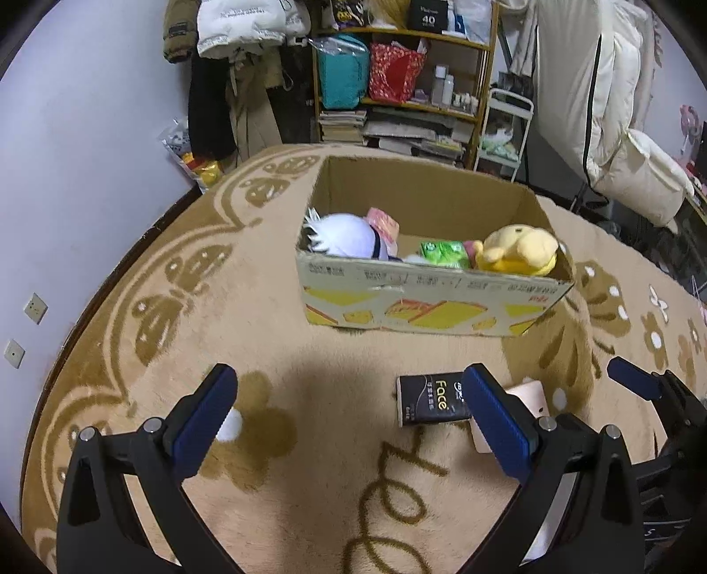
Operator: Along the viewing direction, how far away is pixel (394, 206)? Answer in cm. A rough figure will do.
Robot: I'd say 31 centimetres.
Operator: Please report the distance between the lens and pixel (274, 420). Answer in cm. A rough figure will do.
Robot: 22 centimetres from the camera.
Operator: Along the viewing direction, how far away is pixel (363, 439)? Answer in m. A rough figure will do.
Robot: That's 0.21 metres.
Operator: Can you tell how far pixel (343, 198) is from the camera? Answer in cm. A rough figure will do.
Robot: About 31 centimetres from the camera.
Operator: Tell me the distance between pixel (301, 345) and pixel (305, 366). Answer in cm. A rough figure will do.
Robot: The distance is about 2 centimetres.
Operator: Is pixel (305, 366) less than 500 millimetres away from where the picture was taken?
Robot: yes
